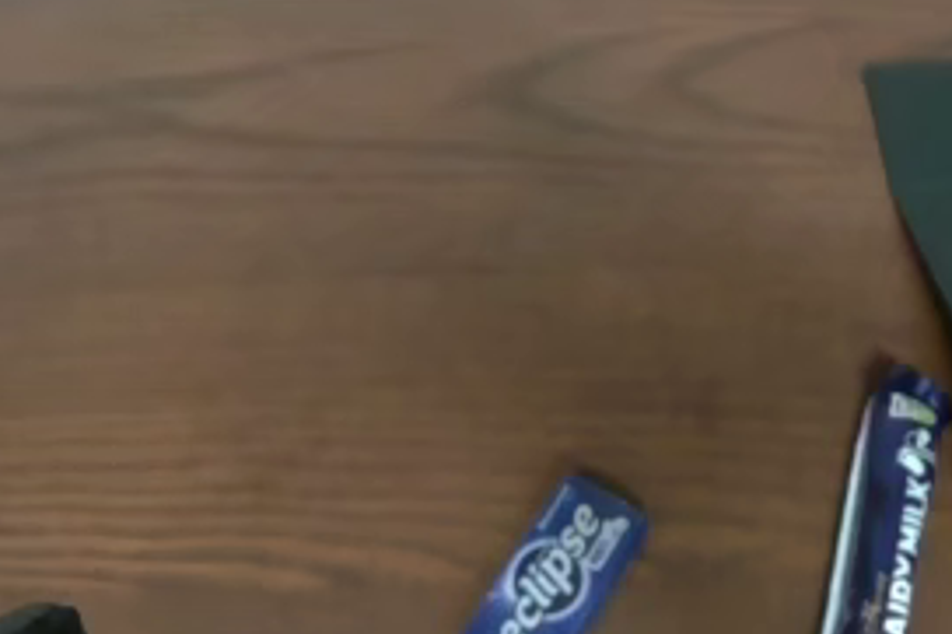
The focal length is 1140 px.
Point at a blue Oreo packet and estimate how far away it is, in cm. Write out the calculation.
Location: (565, 576)
Opposite edges: (511, 554), (600, 610)
Apparent span = sqrt((600 - 511)^2 + (610 - 554)^2) = 105 px
True span ≈ 4.0 cm
Distance from the camera = focal length * true span / apparent span = 1140 * 4.0 / 105 = 43.4 cm
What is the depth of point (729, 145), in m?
0.56
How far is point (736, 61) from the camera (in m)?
0.59
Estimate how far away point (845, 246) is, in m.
0.53
